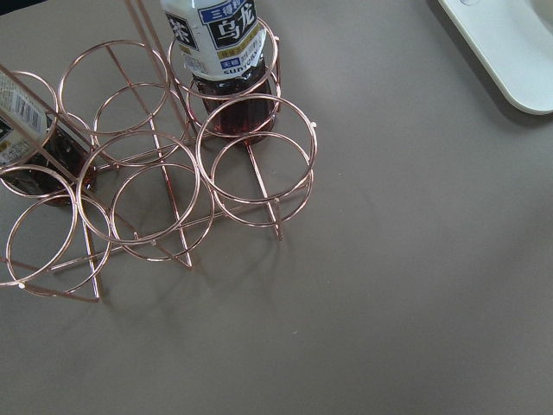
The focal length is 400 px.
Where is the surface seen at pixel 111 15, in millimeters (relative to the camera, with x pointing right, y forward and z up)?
(-198, 479, 232)

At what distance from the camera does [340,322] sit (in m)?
0.359

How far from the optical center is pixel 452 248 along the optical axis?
1.238 ft

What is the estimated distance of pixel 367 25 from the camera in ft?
1.519

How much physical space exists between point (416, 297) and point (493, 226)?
104 millimetres

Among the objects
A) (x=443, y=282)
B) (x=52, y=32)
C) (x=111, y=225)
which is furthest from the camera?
(x=52, y=32)

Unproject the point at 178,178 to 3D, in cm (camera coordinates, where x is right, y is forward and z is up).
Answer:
(-10.1, 41.0, 3.2)

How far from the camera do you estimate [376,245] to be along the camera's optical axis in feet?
1.250

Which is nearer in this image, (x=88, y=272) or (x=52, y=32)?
(x=88, y=272)

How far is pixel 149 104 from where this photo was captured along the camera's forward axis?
0.440 metres

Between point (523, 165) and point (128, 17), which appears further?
point (128, 17)

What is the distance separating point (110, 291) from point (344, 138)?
0.900 ft

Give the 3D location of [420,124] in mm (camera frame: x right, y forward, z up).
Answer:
(150, 420, 90)

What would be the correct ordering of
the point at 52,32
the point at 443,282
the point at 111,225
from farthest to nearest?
the point at 52,32 > the point at 443,282 > the point at 111,225

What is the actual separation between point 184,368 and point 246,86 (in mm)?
246

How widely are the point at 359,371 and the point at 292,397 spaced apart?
6.1cm

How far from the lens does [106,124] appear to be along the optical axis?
1.419 feet

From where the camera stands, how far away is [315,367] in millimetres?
348

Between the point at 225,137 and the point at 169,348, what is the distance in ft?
0.654

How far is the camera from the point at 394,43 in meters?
0.453

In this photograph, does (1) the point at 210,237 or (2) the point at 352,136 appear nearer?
(1) the point at 210,237

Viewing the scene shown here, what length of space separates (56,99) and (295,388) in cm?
30.1

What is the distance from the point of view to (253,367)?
34.9 cm
